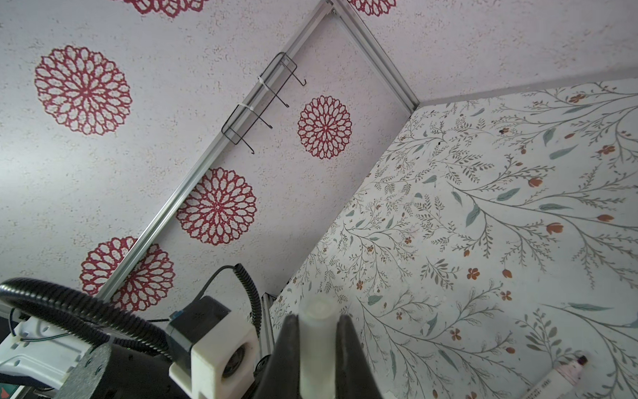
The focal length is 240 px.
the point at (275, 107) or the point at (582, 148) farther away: point at (275, 107)
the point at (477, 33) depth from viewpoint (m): 0.451
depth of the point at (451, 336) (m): 0.309
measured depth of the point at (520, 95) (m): 0.435
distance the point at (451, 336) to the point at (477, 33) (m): 0.506
